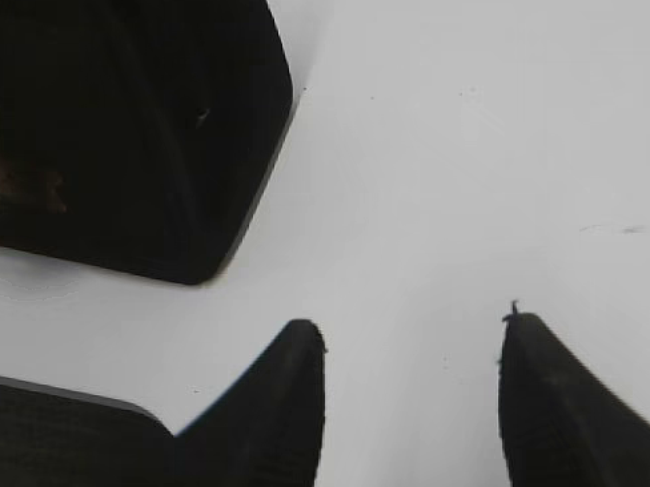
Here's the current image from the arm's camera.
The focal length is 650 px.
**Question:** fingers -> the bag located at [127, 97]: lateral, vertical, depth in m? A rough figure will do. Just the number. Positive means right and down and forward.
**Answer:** (-0.13, 0.00, 0.21)

